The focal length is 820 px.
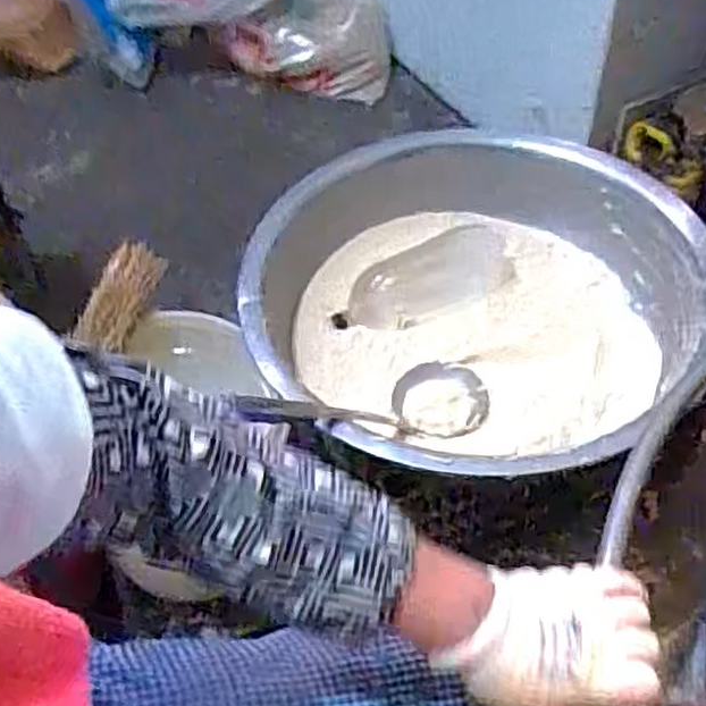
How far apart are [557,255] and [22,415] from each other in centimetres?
85.4

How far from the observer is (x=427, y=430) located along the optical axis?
91.5cm

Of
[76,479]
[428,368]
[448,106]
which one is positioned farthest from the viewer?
[448,106]

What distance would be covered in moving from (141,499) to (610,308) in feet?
2.476

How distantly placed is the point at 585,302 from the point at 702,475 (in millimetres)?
465

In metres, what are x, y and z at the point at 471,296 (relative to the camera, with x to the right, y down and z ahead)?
(0.150, -0.071, 1.029)

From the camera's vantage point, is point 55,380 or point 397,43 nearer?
point 55,380

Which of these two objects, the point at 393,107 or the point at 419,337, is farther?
the point at 393,107

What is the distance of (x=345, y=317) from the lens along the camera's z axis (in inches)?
41.00

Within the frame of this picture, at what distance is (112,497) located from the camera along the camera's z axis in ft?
1.253

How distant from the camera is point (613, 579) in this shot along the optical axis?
0.520 metres

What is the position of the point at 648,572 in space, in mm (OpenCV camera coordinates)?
(217, 161, 585)

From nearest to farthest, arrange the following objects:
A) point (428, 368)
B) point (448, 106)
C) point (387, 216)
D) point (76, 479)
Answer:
point (76, 479) < point (428, 368) < point (387, 216) < point (448, 106)

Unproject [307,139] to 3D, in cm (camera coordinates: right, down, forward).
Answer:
(-10.7, -50.0, 194.4)

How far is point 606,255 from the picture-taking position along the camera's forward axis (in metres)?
1.062

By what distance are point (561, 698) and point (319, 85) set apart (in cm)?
169.9

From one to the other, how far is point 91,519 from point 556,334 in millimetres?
718

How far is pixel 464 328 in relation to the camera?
3.270 ft

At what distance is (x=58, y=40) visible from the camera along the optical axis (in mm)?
2028

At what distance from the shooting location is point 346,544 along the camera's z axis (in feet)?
1.483

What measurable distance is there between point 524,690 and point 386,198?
2.621 ft

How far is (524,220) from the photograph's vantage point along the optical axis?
1111 millimetres

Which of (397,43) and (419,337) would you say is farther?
(397,43)
